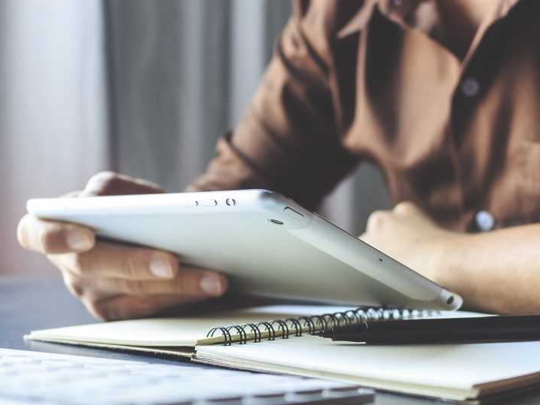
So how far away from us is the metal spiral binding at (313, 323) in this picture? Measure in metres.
0.482 m.
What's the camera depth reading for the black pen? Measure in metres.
0.442 m.
